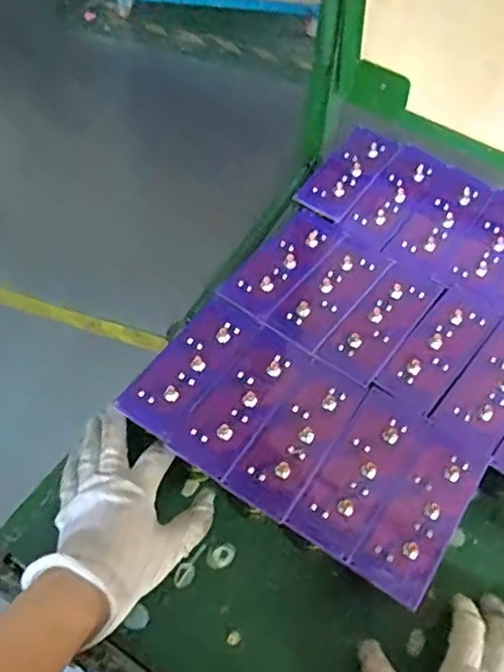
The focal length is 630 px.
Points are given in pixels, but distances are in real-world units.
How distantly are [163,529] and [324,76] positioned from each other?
47.2 cm

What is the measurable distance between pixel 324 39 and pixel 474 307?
298mm

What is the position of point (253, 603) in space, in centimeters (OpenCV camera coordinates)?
(0.1, 20.0, 47.2)

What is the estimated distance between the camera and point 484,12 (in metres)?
0.500

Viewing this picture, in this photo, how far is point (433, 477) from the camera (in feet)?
1.583

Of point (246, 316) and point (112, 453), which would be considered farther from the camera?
point (246, 316)

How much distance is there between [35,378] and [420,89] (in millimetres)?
1416

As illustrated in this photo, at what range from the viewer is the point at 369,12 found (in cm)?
53.9

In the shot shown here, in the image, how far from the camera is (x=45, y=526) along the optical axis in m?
0.499

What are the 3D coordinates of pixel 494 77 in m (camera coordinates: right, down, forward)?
(0.205, -0.218, 0.530)

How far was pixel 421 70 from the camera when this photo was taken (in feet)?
1.836

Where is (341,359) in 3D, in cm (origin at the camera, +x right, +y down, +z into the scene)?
(7.7, 2.0, 54.0)

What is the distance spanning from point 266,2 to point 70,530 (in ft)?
8.764

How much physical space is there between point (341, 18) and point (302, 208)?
0.573ft

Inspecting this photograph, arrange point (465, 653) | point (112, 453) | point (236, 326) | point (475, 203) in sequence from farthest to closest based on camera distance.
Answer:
point (475, 203)
point (236, 326)
point (112, 453)
point (465, 653)

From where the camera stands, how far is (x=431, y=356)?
1.794 ft

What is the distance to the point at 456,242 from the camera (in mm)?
616

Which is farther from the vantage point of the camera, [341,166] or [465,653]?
[341,166]

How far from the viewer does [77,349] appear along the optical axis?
1749 millimetres

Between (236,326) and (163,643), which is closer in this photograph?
(163,643)

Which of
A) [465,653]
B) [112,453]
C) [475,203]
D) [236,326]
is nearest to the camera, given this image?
[465,653]

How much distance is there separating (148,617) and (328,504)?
15.5 cm

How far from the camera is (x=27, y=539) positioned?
1.614 feet
